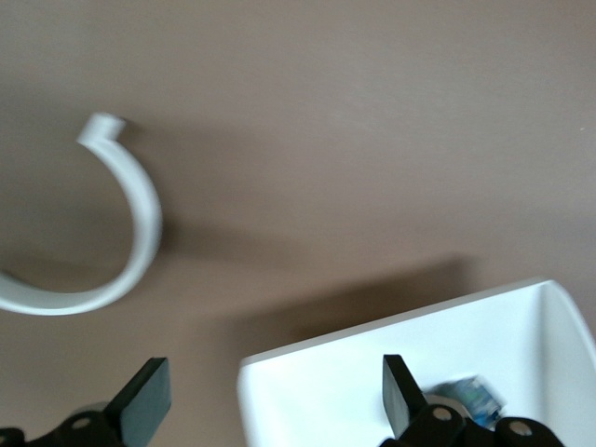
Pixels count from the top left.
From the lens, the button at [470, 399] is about 0.304 m away.
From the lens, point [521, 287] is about 0.287 m away.
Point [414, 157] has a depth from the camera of 0.319 m.
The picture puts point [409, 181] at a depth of 0.325 m.
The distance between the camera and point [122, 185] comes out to 0.294 m.
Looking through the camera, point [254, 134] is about 0.295 m away.
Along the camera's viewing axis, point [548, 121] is 0.325 m out.
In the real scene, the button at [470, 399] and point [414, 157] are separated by 0.212 m, point to point.
